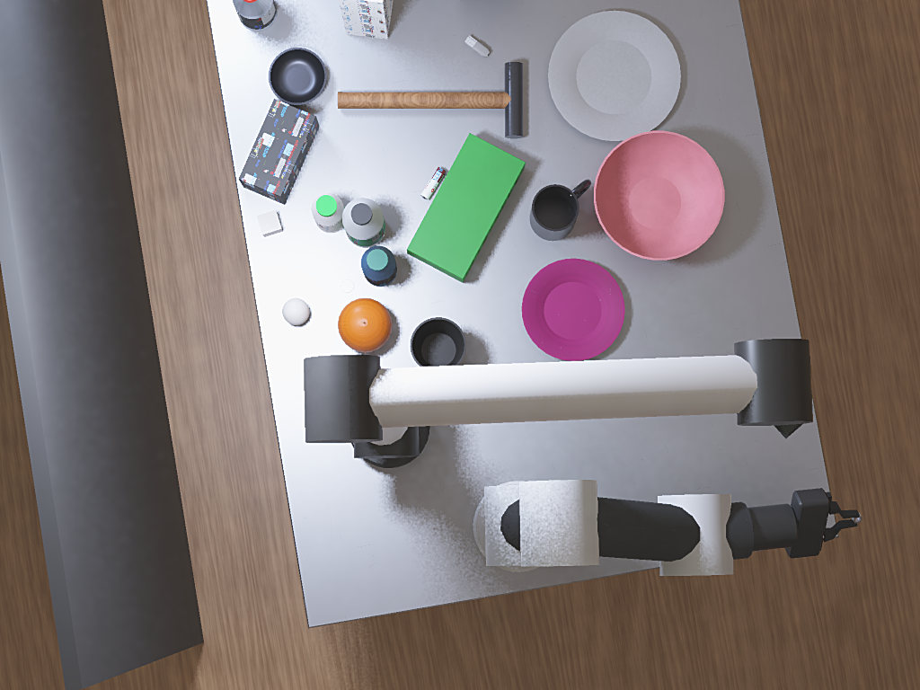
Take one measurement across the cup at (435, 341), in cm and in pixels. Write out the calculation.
Physical size ≈ 8.1 cm
Edges: (409, 342), (465, 340)
Size in pixels = √((465 − 409)² + (342 − 340)²) = 56 px
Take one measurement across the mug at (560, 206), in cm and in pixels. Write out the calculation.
Physical size ≈ 7.1 cm
Edges: (534, 196), (577, 213)
Size in pixels = √((577 − 534)² + (213 − 196)²) = 46 px
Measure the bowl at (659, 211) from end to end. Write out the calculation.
Physical size ≈ 18.7 cm
Edges: (659, 131), (659, 260)
Size in pixels = 260 − 131 = 129 px
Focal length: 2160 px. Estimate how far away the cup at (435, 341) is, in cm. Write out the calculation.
Depth = focal length × physical size / size in pixels = 2160 × 8.1 / 56 = 312.4 cm
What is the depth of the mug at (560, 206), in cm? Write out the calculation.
Depth = focal length × physical size / size in pixels = 2160 × 7.1 / 46 = 333.4 cm
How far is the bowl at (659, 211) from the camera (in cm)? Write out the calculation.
Depth = focal length × physical size / size in pixels = 2160 × 18.7 / 129 = 313.1 cm
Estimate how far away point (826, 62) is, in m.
3.869
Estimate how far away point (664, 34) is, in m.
3.205
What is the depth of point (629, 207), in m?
3.191
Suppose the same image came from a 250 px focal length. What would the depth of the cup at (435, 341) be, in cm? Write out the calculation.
Depth = focal length × physical size / size in pixels = 250 × 8.1 / 56 = 36.2 cm
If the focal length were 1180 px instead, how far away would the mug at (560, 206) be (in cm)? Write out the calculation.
Depth = focal length × physical size / size in pixels = 1180 × 7.1 / 46 = 182.1 cm
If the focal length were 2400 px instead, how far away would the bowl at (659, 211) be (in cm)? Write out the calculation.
Depth = focal length × physical size / size in pixels = 2400 × 18.7 / 129 = 347.9 cm
